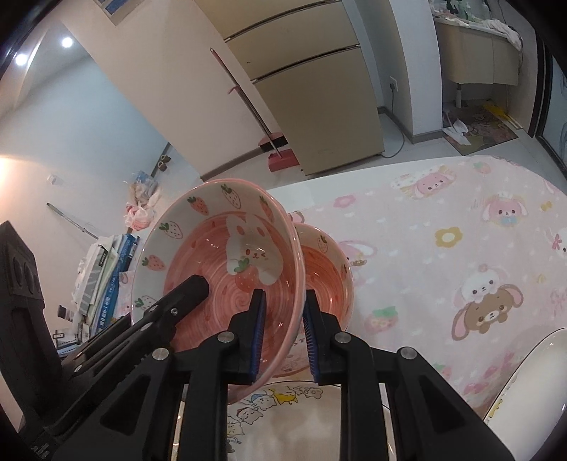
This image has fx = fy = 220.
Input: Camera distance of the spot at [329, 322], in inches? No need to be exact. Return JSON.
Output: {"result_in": 3}
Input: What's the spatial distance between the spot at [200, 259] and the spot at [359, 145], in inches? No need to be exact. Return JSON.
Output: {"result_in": 47}
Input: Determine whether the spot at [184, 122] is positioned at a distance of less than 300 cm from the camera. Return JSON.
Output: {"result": true}
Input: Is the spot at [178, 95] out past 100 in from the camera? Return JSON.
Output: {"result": false}
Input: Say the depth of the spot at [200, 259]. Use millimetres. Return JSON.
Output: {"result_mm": 153}
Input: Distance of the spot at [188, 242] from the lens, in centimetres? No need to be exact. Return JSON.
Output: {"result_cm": 15}
